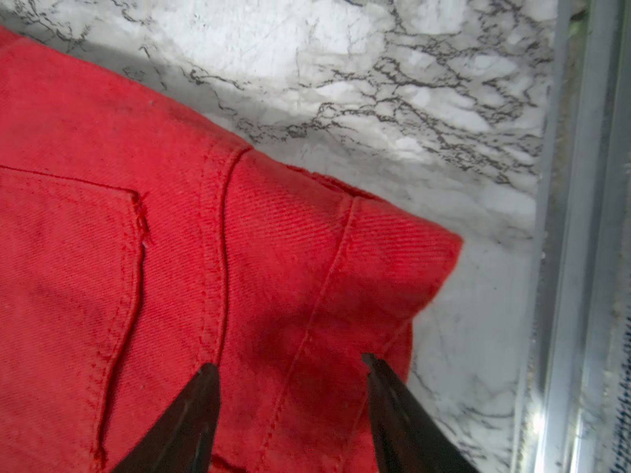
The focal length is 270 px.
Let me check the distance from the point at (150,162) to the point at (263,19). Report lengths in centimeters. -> 9.0
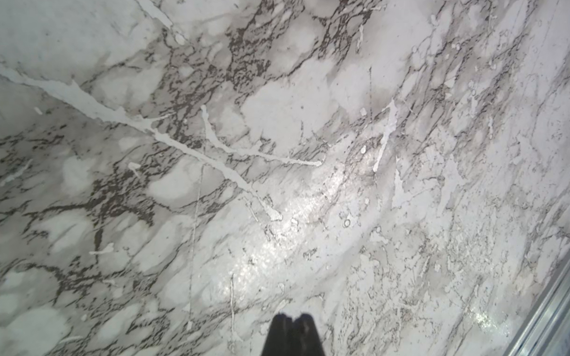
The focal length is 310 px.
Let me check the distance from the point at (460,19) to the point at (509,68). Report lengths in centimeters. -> 7.7
